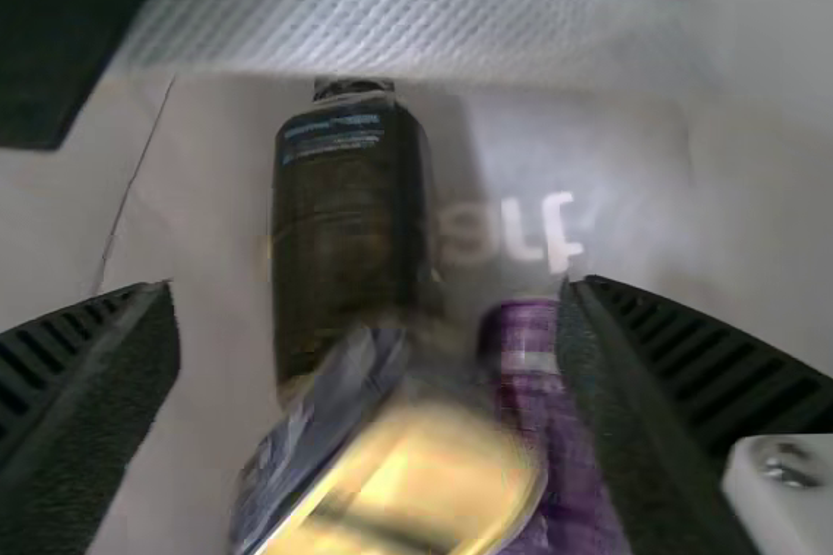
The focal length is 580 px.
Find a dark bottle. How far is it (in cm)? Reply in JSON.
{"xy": [350, 230], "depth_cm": 21.2}
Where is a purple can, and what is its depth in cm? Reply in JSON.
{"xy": [560, 492], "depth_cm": 16.2}
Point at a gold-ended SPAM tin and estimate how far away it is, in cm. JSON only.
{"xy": [401, 492], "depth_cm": 13.8}
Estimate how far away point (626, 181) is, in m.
0.270
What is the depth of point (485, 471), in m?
0.139
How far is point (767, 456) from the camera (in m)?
0.062
